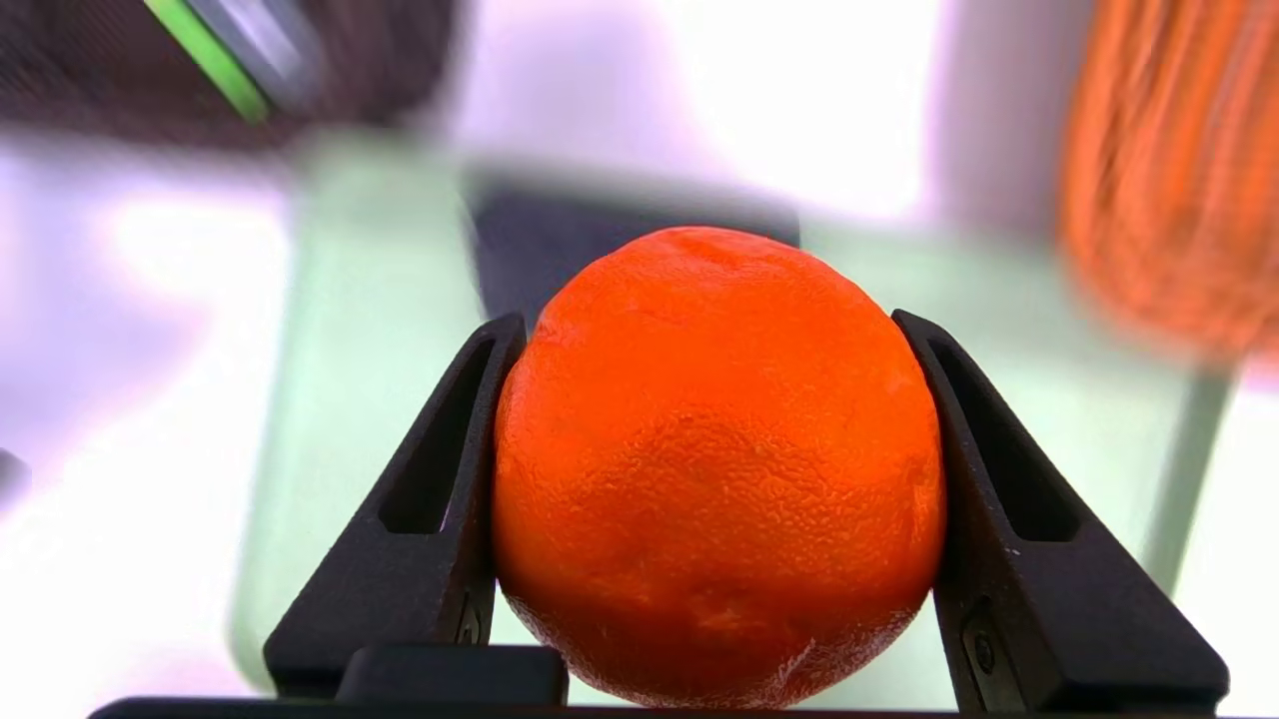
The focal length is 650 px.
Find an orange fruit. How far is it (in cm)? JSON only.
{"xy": [721, 490], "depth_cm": 7.7}
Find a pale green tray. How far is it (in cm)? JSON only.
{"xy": [1112, 405], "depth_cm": 23.8}
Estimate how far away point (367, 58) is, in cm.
31.5
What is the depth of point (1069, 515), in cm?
8.0
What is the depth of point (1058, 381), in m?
0.242
